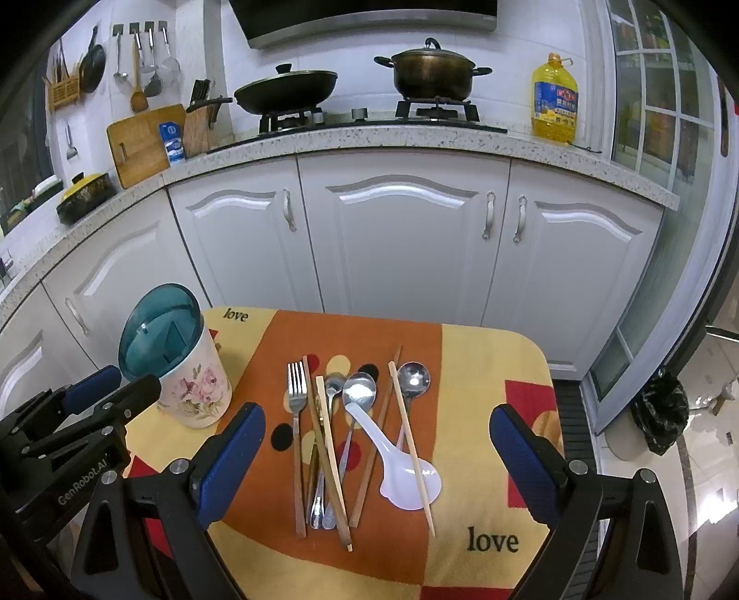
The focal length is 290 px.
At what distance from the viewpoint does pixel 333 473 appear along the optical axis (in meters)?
0.253

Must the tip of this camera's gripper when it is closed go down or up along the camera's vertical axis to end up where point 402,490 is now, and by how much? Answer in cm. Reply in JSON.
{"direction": "down", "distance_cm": 12.0}

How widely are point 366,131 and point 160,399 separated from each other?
0.536 m

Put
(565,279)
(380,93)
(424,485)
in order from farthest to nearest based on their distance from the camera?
(380,93) → (565,279) → (424,485)

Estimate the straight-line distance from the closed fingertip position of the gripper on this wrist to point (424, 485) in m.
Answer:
0.165

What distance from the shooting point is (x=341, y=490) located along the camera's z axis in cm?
24.3

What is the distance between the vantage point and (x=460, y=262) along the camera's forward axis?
2.052 ft

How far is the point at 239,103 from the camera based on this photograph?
1.946 ft

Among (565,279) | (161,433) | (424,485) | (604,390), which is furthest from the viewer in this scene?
(604,390)

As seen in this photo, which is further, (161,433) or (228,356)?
(228,356)

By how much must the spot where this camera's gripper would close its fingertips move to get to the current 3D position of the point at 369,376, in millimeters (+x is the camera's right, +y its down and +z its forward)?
(-4, 21, 199)

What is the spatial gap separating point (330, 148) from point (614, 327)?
36.60 inches

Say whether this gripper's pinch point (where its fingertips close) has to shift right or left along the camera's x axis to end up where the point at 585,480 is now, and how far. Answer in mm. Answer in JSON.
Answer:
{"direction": "right", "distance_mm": 59}

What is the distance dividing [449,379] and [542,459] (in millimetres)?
276

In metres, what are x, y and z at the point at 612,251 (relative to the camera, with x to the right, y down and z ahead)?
(0.586, -0.184, 0.492)

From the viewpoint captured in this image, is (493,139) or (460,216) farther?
(460,216)

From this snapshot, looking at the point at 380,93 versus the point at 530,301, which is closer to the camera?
the point at 530,301

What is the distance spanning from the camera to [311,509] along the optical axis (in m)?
0.230

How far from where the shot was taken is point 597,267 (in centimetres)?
53.4

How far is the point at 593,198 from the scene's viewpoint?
429 mm

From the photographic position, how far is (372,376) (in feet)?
1.143

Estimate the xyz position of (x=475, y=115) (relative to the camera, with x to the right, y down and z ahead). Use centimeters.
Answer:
(29.5, -60.0, 60.2)

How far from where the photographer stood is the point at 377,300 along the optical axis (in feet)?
2.489

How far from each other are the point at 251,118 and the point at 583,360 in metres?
1.612

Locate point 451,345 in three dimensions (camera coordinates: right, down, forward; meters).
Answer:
(0.109, 0.024, 0.378)

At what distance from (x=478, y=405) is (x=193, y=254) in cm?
90.1

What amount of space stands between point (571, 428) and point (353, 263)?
2.905ft
